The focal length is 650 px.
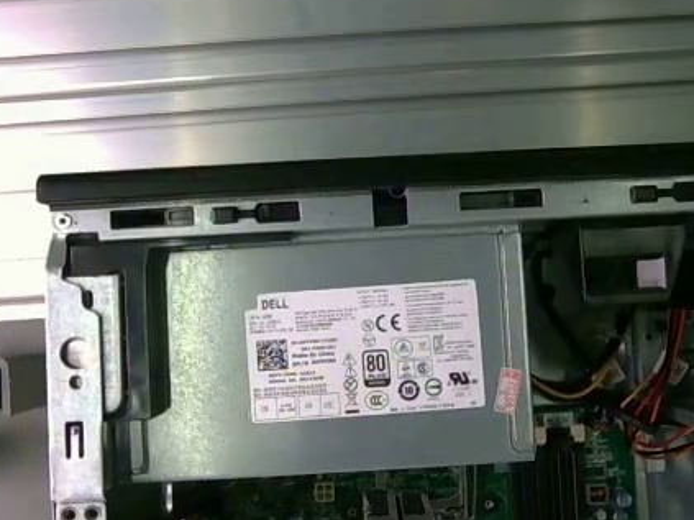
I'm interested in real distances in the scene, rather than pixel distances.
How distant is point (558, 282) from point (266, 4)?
9.31 inches

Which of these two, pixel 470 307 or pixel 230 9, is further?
pixel 230 9

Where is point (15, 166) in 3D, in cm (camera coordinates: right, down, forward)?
(-19.4, -5.5, 38.1)

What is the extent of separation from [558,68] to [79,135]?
0.29 metres

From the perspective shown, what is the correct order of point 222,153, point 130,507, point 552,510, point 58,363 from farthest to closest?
point 222,153, point 552,510, point 130,507, point 58,363

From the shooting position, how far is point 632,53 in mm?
386

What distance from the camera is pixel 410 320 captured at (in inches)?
8.49

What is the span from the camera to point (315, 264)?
0.22m

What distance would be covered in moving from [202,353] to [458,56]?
0.26 m

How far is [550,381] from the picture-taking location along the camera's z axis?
35.2 cm

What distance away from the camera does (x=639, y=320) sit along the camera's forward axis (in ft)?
1.11

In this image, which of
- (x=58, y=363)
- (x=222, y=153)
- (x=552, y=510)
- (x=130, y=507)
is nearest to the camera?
(x=58, y=363)

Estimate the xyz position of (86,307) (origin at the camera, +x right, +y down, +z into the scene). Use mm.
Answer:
(-81, 15, 203)

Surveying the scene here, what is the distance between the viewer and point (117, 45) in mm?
386

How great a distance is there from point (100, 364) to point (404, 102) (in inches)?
9.73

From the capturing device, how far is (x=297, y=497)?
347 millimetres

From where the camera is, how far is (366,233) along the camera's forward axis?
0.704 feet

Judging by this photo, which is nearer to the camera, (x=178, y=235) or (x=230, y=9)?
(x=178, y=235)

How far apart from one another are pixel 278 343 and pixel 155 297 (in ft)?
0.14

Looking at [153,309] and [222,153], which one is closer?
[153,309]

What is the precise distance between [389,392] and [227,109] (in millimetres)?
231

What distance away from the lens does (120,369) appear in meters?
0.20

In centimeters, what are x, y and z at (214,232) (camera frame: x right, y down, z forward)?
(-4.2, -0.9, 20.8)
